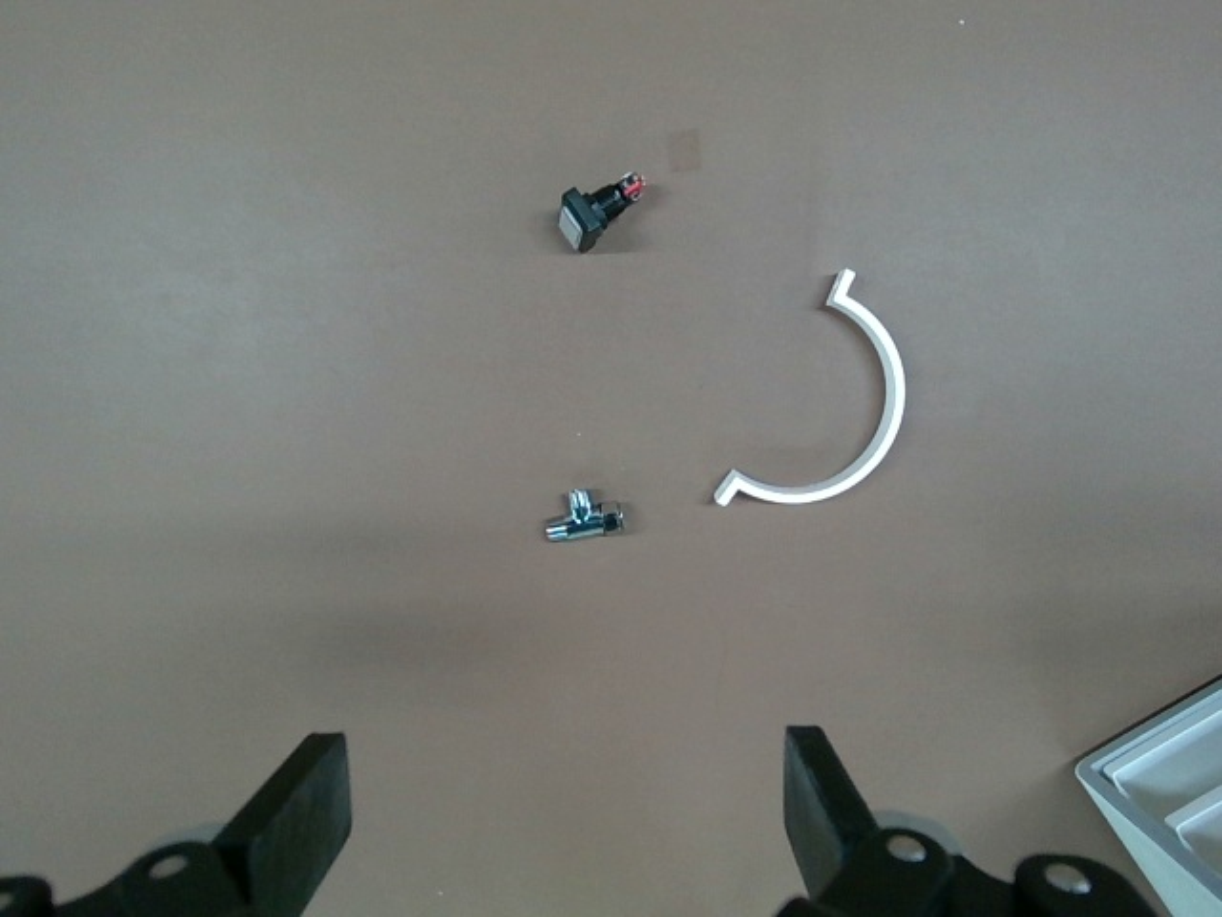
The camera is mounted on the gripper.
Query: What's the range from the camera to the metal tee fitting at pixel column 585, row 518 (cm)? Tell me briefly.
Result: The depth of the metal tee fitting at pixel column 585, row 518 is 56.3 centimetres.
